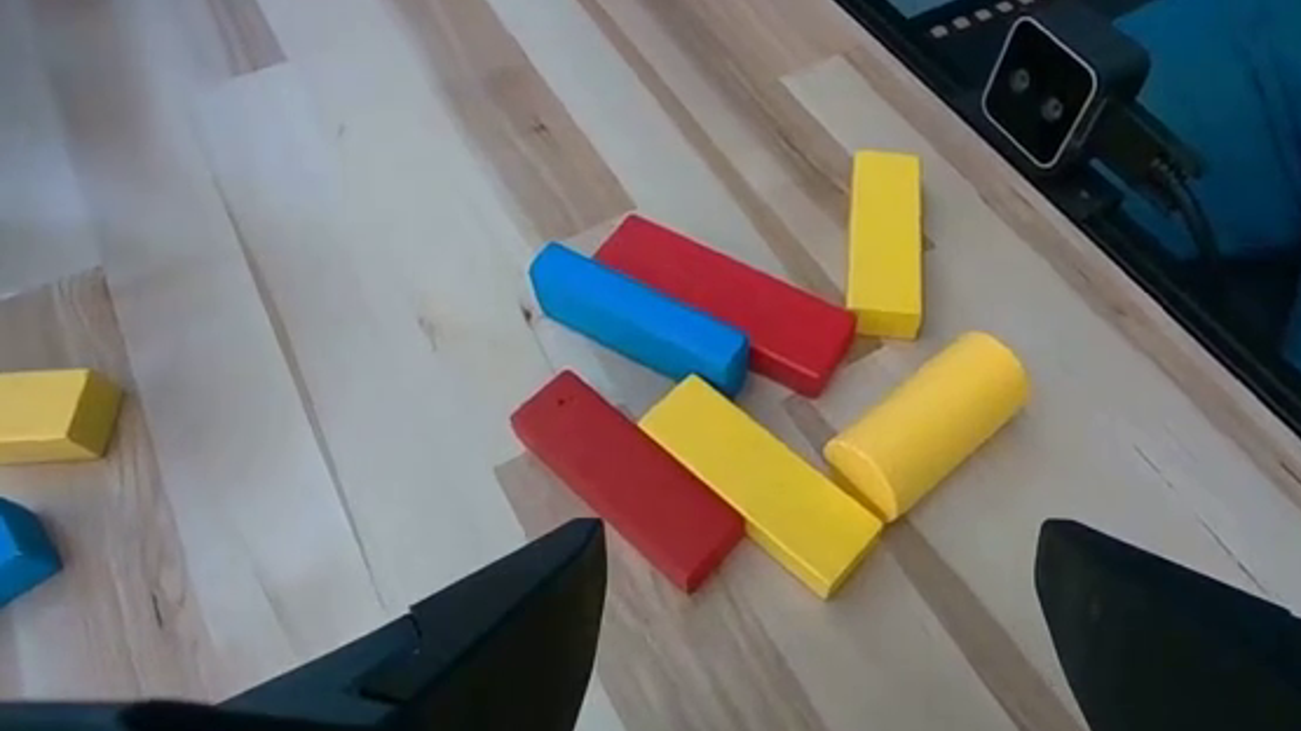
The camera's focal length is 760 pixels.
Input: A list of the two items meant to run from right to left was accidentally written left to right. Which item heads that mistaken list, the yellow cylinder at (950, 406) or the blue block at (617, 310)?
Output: The blue block
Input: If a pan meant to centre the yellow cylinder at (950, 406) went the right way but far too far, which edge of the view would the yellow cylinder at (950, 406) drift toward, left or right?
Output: Left
